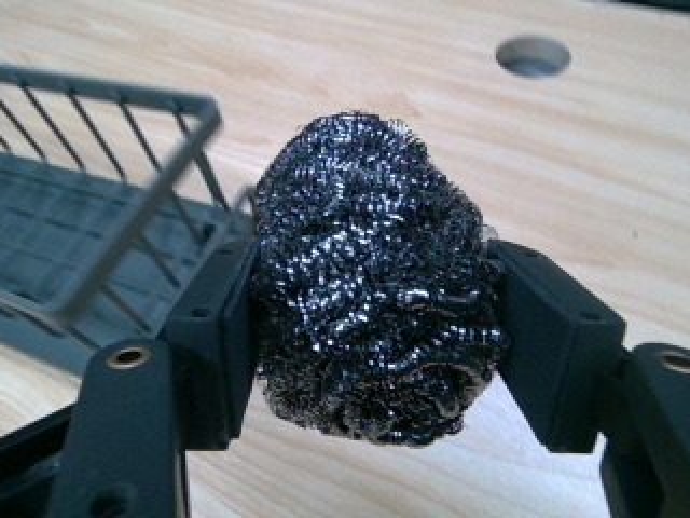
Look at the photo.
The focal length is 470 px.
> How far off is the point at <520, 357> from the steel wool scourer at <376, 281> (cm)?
About 3.2 cm
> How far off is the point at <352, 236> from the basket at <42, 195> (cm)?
About 22.8 cm
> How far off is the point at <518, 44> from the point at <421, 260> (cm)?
About 31.9 cm
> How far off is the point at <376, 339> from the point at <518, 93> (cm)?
About 28.0 cm
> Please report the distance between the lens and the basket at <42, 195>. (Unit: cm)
About 24.1 cm
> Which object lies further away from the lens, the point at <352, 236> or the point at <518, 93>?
The point at <518, 93>
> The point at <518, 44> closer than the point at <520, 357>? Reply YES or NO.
NO
